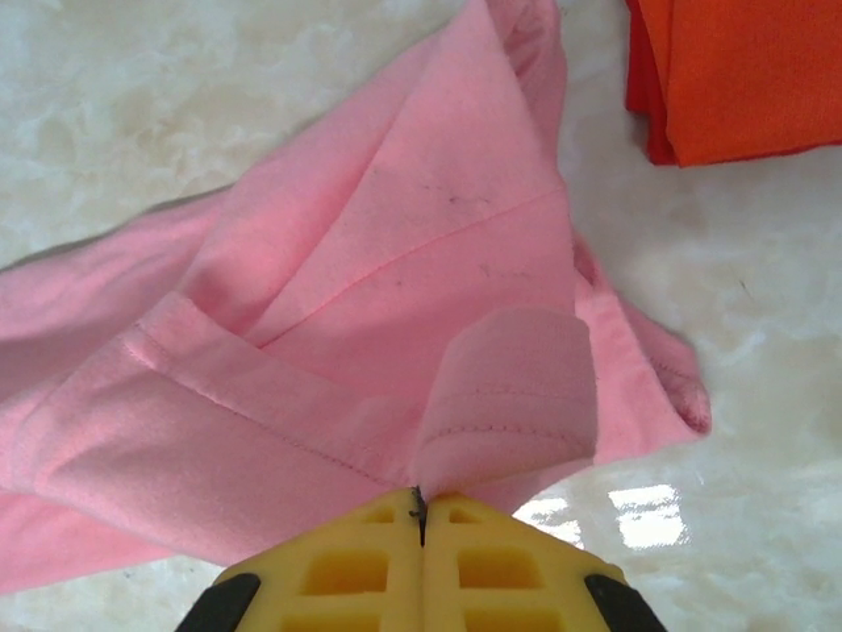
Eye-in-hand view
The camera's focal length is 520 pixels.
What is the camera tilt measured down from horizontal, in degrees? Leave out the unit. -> 80
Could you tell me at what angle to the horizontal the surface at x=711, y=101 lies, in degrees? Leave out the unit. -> 18
